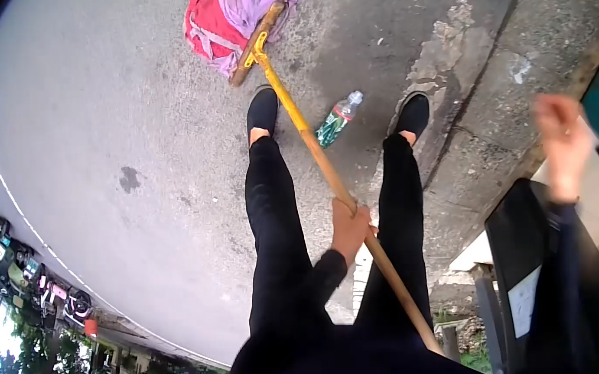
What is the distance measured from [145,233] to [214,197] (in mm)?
824

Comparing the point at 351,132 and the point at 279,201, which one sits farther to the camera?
the point at 351,132

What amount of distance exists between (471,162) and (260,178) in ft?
2.450

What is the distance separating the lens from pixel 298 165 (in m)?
1.056

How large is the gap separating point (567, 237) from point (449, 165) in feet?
2.410

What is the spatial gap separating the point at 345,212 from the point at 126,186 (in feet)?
4.542

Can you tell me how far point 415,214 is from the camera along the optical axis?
1.775 feet

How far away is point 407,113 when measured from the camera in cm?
80.4

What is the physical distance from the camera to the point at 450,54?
66.6 centimetres

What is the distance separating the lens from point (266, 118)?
891 mm

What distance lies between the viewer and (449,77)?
2.347 ft

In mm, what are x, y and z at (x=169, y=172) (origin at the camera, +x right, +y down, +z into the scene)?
(-638, -86, 1191)

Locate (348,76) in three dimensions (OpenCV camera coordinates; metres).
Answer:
(0.142, -0.362, 0.802)

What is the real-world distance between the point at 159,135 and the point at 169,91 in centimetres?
22.2

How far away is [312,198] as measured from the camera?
1.171 m

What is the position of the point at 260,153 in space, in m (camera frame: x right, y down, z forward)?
(-0.125, -0.107, 0.831)

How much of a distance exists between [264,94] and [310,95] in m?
0.153

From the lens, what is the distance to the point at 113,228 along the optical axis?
1677mm

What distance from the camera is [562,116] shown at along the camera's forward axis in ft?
0.676
